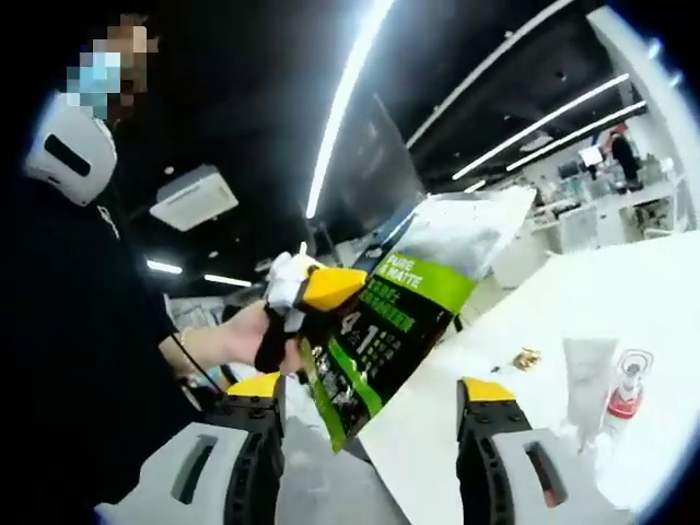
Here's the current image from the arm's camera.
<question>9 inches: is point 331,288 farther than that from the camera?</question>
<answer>No.</answer>
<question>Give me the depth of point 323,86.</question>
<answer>~172.4 centimetres.</answer>
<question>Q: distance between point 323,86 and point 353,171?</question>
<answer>~166.0 centimetres.</answer>
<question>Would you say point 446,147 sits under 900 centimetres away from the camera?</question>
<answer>Yes.</answer>
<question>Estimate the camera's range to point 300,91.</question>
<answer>~167.3 centimetres.</answer>
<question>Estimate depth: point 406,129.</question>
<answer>~299.8 centimetres.</answer>
